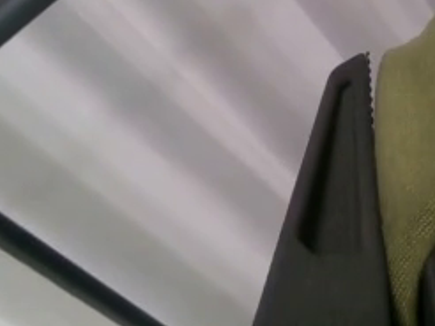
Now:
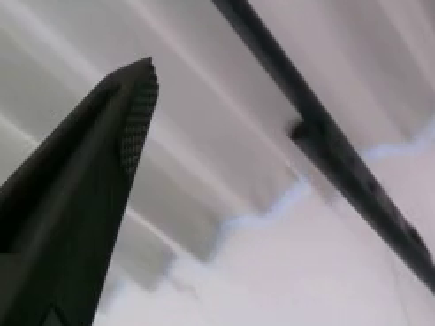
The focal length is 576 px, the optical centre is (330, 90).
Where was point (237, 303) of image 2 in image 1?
out of view
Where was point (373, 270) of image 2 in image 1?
out of view
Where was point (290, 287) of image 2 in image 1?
out of view
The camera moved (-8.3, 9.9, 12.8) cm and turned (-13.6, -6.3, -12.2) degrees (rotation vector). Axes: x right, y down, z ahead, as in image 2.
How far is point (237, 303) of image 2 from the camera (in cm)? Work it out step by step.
Match in image 1: out of view, so can't triangulate
Depth by eye ≈ 137.5 cm
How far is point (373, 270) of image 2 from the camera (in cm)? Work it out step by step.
Match in image 1: out of view, so can't triangulate
Depth by eye ≈ 125.6 cm
